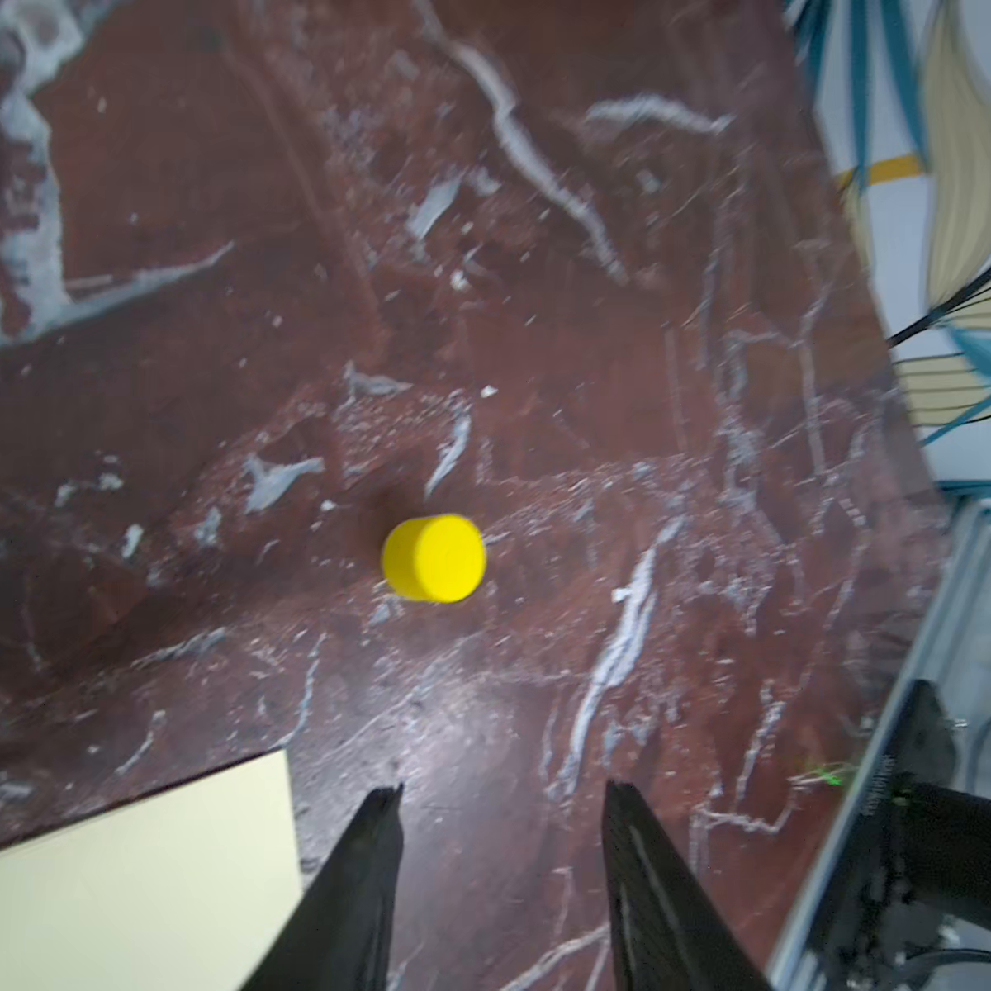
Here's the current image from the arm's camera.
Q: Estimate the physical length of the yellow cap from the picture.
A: around 33mm
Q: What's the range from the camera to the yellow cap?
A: around 167mm
